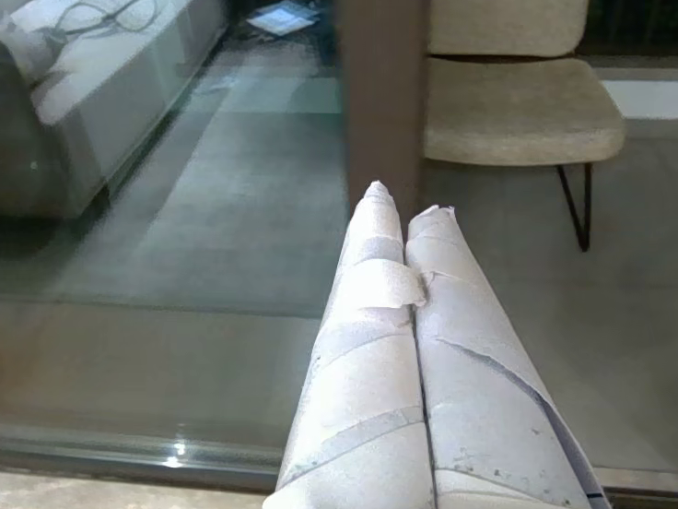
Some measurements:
> Which of the spot at pixel (70, 362) or the spot at pixel (673, 355) is the shorter distance from the camera?
spot at pixel (70, 362)
> Tell me how far into the scene the spot at pixel (629, 299) sits, measured from the camera. Answer in m. Digits only.
1.70
> What depth would a depth sensor at the camera report for the spot at pixel (665, 201)? Answer in m. Digits only.
1.99
> How far is it from the spot at pixel (665, 201) over to the spot at pixel (70, 362)? Answer in m. Digits only.
1.88
